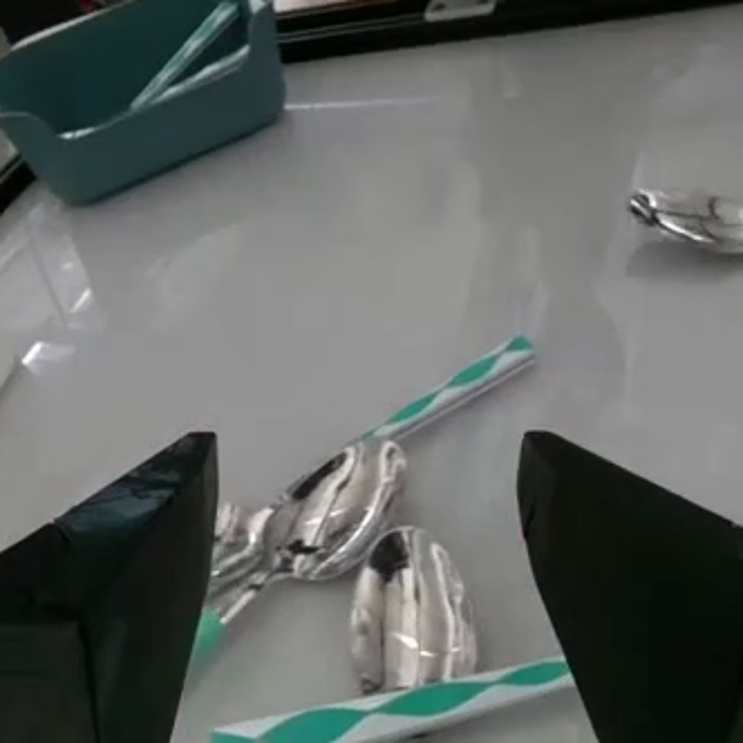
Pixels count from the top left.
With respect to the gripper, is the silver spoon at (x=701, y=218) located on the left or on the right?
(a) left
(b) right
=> b
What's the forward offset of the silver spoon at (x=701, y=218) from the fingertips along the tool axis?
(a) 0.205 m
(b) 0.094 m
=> a
